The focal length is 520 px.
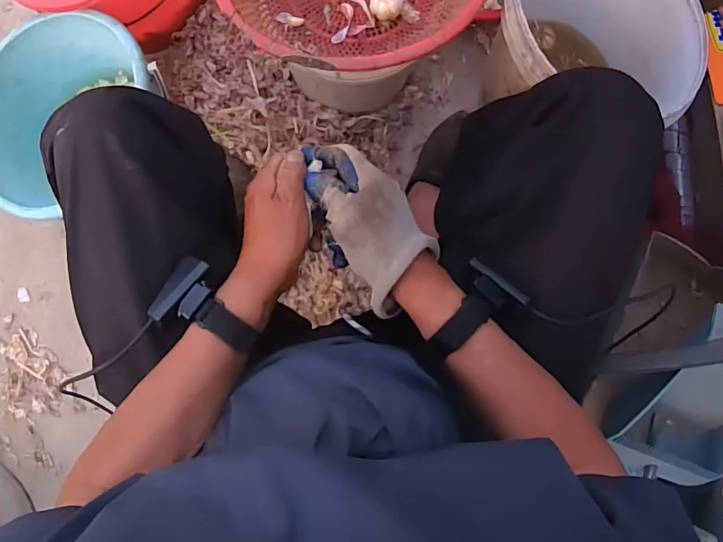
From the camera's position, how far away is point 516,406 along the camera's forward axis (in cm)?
39.5

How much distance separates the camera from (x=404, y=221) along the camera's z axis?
44.4cm

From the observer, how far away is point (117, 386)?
450 mm

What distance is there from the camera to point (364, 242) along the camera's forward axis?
43.7 centimetres

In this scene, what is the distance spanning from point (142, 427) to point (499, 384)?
27.9 cm

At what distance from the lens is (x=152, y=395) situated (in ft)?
1.27

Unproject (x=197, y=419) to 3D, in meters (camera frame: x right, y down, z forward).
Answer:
(-0.126, 0.125, 0.400)

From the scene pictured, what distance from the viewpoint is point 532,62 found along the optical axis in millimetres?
570

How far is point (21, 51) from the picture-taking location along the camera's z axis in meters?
0.63

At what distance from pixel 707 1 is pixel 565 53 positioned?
0.29 m

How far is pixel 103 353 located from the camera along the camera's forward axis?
45.9 centimetres

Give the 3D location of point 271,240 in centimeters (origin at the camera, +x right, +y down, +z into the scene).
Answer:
(-7.6, -2.6, 43.6)

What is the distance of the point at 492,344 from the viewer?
42.1 cm

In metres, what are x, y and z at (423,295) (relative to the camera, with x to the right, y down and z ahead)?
(0.051, 0.021, 0.429)
